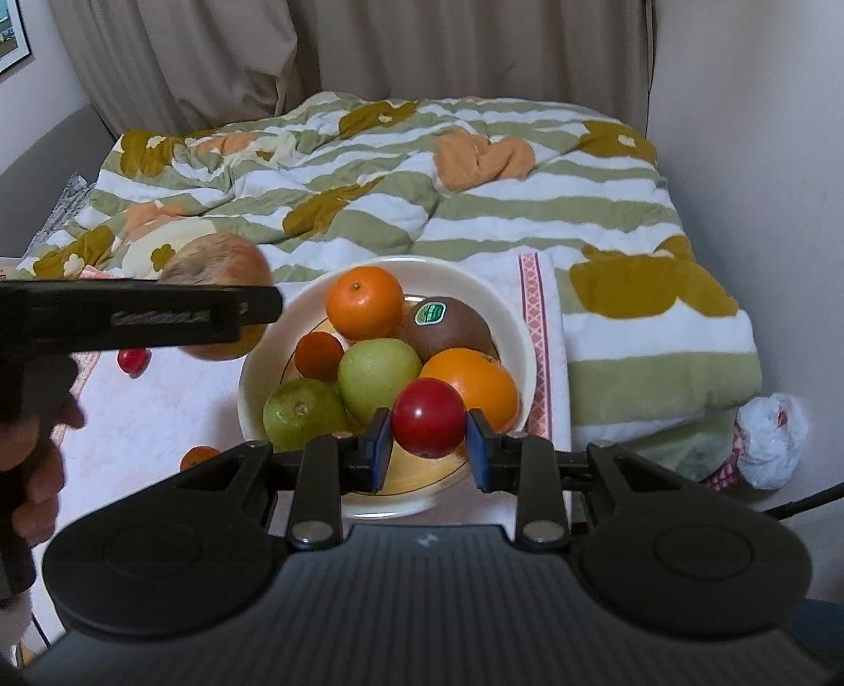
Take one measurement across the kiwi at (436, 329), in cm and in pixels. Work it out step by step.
True span ≈ 5.4 cm
Endpoints: (404, 333), (486, 323)
Span in the image = √((486 - 404)² + (333 - 323)²) = 83 px
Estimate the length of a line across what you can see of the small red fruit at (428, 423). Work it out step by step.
True span ≈ 2.9 cm
Endpoints: (428, 378), (428, 458)
Span in the image = 458 - 378 = 80 px
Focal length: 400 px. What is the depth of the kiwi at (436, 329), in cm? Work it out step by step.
Depth = focal length · true span / span in the image = 400 · 5.4 / 83 = 26.0 cm
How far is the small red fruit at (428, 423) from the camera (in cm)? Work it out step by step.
Depth = focal length · true span / span in the image = 400 · 2.9 / 80 = 14.5 cm
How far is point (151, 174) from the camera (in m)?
0.877
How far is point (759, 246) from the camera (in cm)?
52.6
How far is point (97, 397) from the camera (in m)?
0.302
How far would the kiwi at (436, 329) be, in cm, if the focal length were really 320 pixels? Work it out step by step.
Depth = focal length · true span / span in the image = 320 · 5.4 / 83 = 20.8 cm
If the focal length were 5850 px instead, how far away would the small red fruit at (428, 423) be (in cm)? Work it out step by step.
Depth = focal length · true span / span in the image = 5850 · 2.9 / 80 = 212.1 cm
